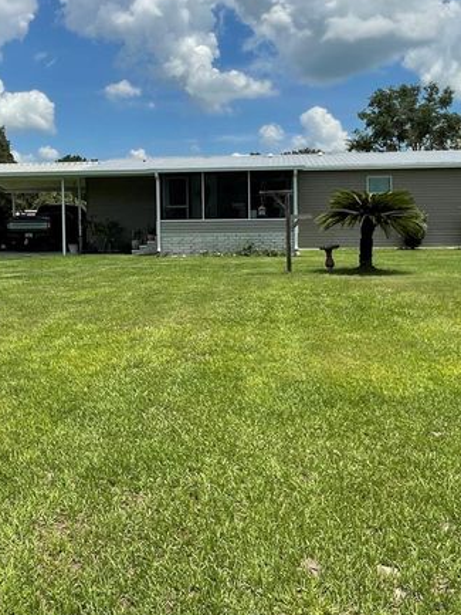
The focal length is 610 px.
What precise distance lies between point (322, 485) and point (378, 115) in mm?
42503

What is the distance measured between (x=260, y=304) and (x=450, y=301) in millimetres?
2372

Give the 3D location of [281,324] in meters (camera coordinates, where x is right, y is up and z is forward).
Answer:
(0.53, -0.17, 6.46)

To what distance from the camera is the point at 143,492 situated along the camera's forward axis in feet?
9.44

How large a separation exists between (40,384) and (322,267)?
8647 mm

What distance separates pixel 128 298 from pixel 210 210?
9816 millimetres

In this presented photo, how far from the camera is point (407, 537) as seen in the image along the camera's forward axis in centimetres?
251

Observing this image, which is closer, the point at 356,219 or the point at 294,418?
the point at 294,418

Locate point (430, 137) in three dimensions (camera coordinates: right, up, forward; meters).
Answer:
(13.89, 11.85, 41.84)

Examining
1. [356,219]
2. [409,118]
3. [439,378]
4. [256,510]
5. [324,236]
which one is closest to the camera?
[256,510]

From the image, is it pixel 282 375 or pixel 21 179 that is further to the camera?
pixel 21 179

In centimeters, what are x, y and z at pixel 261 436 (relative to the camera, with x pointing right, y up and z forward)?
(17, -71, 349)

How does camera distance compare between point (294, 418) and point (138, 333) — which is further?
point (138, 333)

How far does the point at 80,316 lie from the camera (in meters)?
7.25

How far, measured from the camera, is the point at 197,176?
59.2ft

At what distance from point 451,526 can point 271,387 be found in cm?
187

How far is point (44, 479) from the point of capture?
3016 mm

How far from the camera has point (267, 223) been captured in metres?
17.5

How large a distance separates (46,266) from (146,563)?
40.9ft

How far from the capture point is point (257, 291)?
8.92 meters

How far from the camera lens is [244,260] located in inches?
587

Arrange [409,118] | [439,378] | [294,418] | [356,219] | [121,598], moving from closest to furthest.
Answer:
[121,598] → [294,418] → [439,378] → [356,219] → [409,118]

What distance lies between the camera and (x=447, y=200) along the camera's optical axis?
18.8 metres
